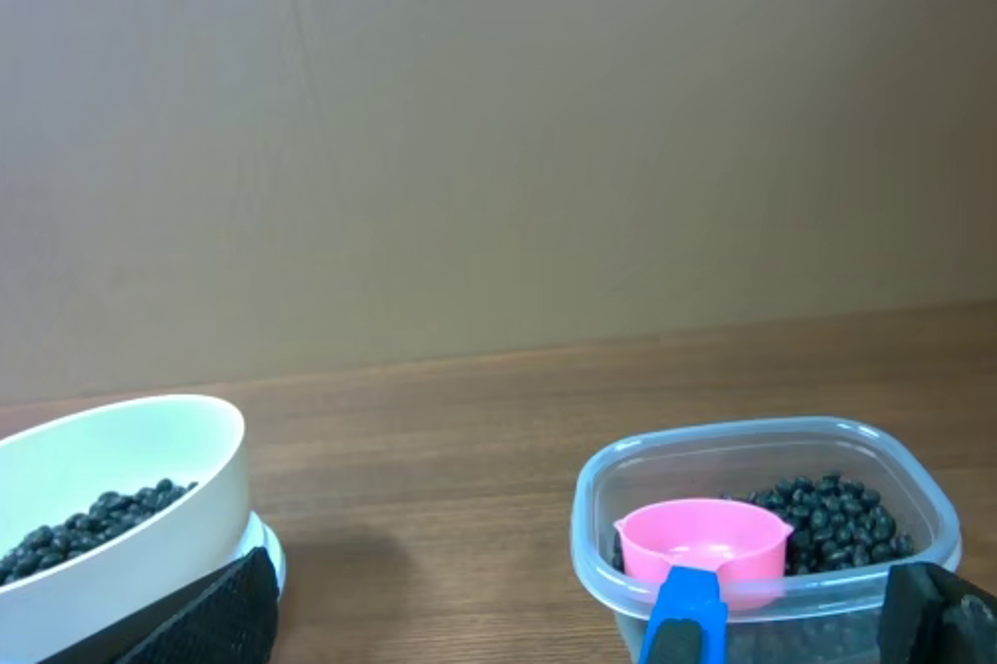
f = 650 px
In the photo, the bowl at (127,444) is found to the left of the gripper.
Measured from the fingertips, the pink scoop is 23.5cm away.
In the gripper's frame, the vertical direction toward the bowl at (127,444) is down.
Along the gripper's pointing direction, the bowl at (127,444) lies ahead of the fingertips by 25.2cm.
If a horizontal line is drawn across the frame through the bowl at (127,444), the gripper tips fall below it.
